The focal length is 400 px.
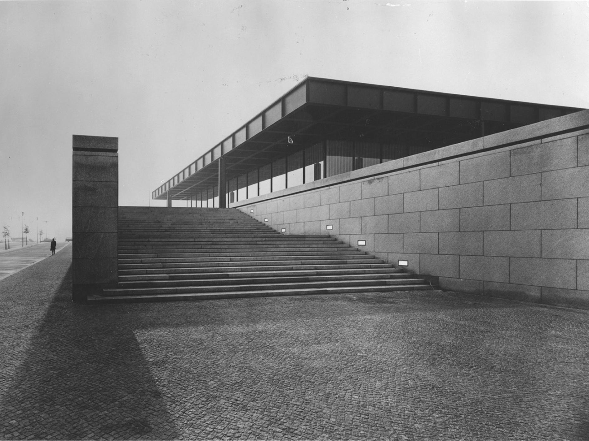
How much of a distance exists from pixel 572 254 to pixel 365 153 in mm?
16870

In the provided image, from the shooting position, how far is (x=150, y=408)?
377cm

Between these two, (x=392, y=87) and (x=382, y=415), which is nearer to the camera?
(x=382, y=415)

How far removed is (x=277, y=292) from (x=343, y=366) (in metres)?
6.18

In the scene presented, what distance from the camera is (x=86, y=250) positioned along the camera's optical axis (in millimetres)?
10042

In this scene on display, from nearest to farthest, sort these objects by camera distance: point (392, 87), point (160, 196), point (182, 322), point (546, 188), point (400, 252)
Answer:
point (182, 322), point (546, 188), point (400, 252), point (392, 87), point (160, 196)

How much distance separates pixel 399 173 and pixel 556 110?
1450 centimetres

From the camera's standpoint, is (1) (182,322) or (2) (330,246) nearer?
(1) (182,322)

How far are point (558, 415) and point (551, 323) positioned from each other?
451 cm

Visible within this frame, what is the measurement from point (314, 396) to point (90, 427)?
2060 mm

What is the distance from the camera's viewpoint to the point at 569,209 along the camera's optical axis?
9.20 metres

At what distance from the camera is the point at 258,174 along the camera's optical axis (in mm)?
36461

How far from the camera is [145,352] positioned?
551cm

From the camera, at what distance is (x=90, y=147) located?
33.3ft

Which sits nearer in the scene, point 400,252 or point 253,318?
point 253,318

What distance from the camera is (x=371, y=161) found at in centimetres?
2492

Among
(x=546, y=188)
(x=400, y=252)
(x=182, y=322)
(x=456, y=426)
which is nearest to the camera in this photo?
(x=456, y=426)

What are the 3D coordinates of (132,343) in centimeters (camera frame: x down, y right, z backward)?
(184, -242, -599)

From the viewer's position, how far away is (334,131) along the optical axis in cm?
2340

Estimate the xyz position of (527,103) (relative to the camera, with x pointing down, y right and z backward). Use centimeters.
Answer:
(-639, 1271, -2198)

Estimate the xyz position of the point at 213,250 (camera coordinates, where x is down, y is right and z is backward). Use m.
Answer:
(1.13, -3.03, -14.96)

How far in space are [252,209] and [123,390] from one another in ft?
72.7

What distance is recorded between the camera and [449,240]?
12324 millimetres
